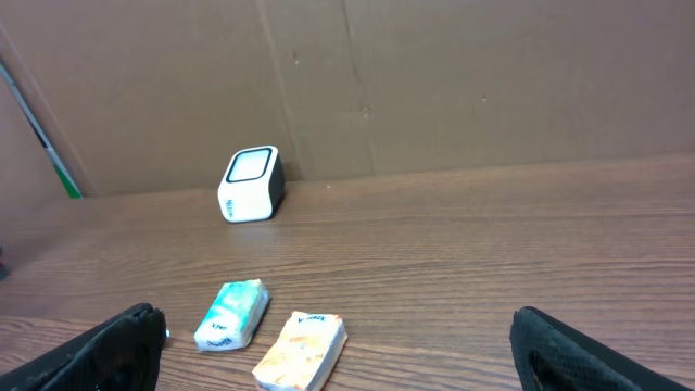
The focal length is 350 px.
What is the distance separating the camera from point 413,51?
0.540 metres

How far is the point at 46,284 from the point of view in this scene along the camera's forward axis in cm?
52.8

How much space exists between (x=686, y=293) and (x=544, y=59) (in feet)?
1.115

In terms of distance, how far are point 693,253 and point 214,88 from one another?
0.721m

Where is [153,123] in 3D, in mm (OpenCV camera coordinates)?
(-415, -154, 762)

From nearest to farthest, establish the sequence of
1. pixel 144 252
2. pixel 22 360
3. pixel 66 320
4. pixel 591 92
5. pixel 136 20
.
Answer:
pixel 22 360 < pixel 66 320 < pixel 591 92 < pixel 144 252 < pixel 136 20

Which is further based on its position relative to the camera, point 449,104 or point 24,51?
point 24,51

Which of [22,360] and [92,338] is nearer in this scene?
[92,338]

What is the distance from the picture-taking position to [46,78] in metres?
0.800

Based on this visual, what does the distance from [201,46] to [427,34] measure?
402 mm

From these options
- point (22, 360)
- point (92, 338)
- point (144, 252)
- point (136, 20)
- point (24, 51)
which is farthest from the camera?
point (24, 51)

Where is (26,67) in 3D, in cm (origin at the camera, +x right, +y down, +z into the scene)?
(-73.0, -29.0, 80.2)

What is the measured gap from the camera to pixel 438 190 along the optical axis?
549 mm

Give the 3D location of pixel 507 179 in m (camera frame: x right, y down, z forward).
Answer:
(0.249, -0.022, 0.536)

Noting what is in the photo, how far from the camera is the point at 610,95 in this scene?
0.492 meters

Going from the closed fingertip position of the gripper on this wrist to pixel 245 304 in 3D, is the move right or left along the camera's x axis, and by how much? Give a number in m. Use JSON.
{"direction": "left", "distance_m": 0.099}

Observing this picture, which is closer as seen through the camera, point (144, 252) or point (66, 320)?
point (66, 320)

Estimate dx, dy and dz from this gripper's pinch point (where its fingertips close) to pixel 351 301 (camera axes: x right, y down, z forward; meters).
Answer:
(0.007, 0.077, 0.272)

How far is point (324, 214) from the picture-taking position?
1.815 feet

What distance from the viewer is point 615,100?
49.3 centimetres

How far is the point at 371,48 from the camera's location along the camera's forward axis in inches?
21.85

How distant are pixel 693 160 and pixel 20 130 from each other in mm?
1402

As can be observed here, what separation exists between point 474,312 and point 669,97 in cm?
43.0

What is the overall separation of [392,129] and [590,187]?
30.2 cm

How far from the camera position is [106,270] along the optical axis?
1.736 feet

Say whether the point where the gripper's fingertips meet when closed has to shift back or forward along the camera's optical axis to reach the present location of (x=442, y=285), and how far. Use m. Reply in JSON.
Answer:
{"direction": "forward", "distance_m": 0.267}

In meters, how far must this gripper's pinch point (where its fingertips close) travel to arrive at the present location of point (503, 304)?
0.279
